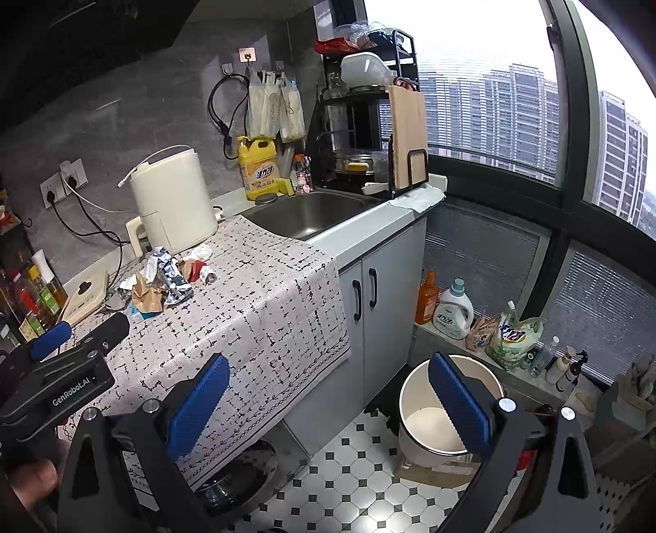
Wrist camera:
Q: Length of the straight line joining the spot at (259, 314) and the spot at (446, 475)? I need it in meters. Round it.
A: 0.89 m
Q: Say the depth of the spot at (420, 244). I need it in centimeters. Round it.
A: 78 cm
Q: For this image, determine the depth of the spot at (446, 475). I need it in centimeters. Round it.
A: 64 cm
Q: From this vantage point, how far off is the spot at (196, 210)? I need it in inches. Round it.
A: 23 in
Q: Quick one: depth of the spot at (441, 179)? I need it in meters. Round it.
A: 0.74 m
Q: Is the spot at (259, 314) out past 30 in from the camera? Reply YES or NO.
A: NO
